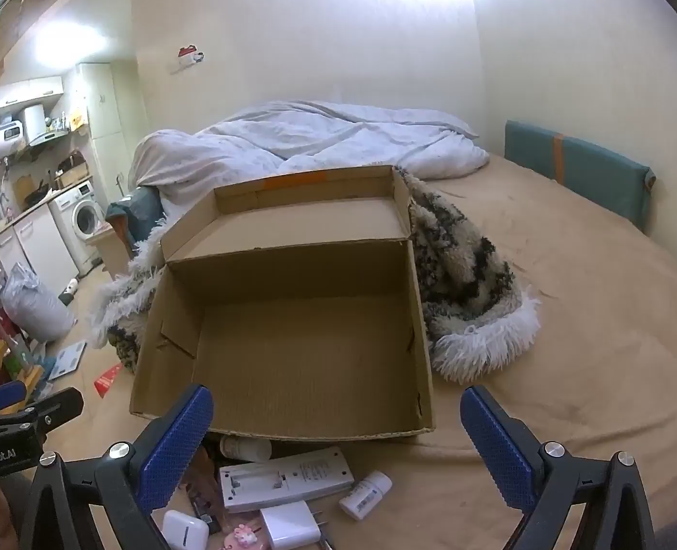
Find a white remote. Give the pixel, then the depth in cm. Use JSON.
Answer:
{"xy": [288, 479], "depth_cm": 21.7}

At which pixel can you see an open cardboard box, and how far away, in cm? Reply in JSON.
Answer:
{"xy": [293, 426], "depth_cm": 28.5}

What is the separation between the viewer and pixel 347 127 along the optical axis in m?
1.179

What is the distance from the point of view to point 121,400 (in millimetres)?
322

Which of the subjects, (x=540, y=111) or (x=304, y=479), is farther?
(x=540, y=111)

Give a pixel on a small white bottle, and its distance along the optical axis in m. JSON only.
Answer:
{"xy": [365, 495], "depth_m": 0.200}

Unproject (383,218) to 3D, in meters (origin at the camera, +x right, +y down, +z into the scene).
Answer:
(0.051, -0.065, 0.337)

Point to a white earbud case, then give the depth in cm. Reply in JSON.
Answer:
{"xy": [185, 533], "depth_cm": 15.8}

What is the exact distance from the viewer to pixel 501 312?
31.0cm

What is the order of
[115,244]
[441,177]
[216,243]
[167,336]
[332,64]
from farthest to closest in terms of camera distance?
[332,64] → [441,177] → [115,244] → [216,243] → [167,336]

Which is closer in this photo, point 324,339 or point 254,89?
point 324,339

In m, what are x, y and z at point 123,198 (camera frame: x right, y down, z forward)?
(-0.485, -0.186, 0.530)

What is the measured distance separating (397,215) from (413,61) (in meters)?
1.639

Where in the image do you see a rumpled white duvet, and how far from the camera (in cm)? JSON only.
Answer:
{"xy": [303, 142], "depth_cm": 118.4}

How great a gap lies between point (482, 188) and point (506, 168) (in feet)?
1.263

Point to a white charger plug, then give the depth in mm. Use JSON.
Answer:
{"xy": [291, 526], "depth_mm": 175}

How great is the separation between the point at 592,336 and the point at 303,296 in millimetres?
424

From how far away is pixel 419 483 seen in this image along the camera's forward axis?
21.6 centimetres

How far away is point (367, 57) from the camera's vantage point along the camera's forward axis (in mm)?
1385

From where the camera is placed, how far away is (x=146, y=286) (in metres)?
0.369

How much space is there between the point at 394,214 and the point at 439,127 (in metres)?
1.283

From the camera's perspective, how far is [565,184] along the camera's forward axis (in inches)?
36.95

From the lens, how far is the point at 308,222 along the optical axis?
35.2 centimetres
